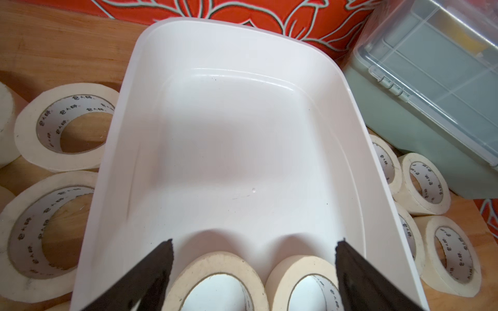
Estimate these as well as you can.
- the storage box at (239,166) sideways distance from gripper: 1.9 centimeters left.
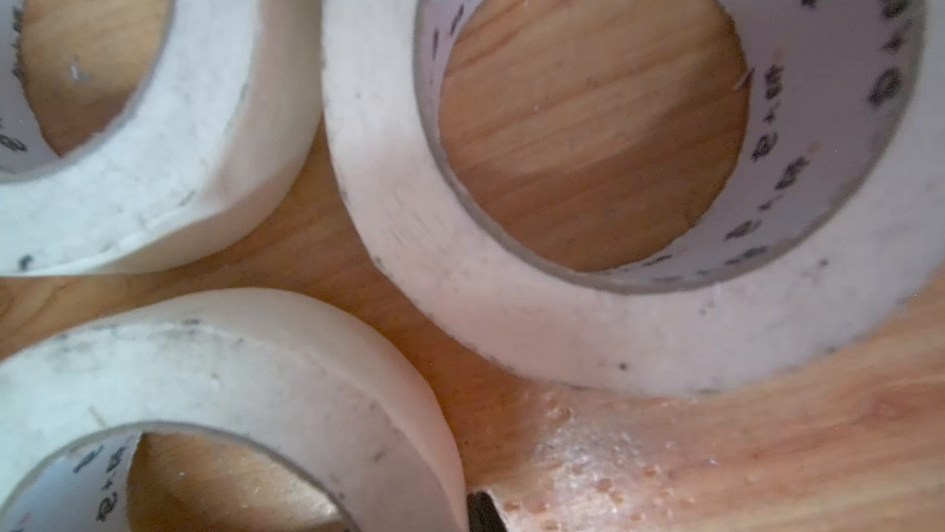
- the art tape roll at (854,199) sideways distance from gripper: 7.1 centimeters right.
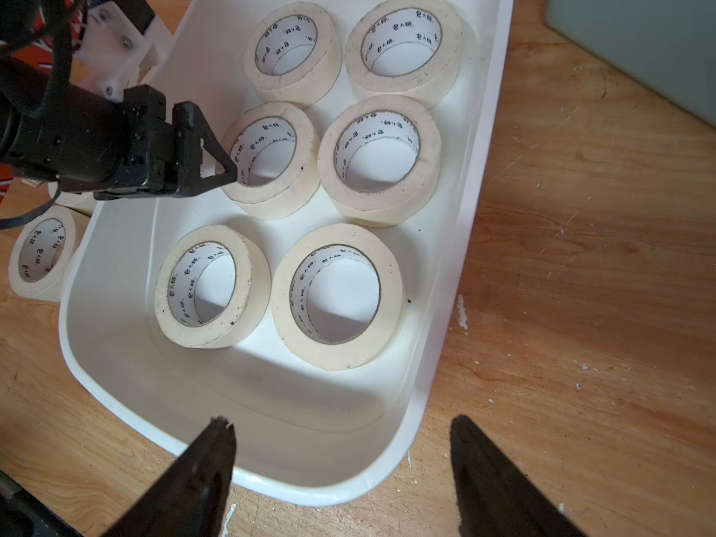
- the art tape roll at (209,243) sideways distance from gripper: 13.4 centimeters left.
